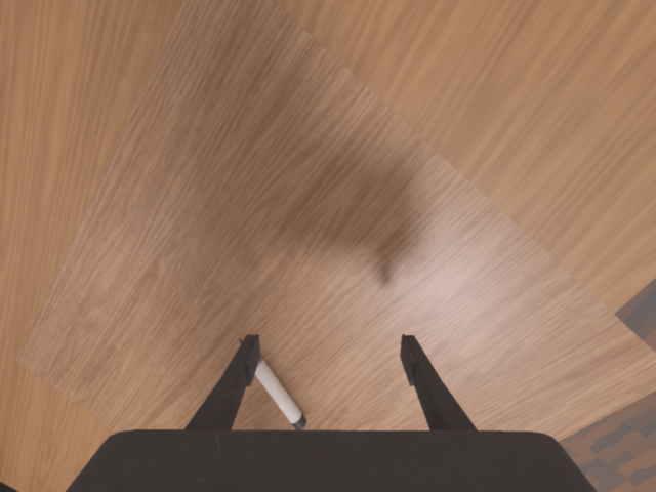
**Estimate the distance from the camera to the surface at [141, 159]. [inches] No need to be exact. Number only.**
8

**How far into the scene is the surface at [246, 295], counting from the camera, in inches? No need to be exact. Number only.**
9

**Can you tell how far the marker at [280, 395] is from the camera, in inches? No need to be exact. Number only.**
10

**Estimate how far from the lens the surface at [124, 332] is. [inches] No need to be exact. Number only.**
10

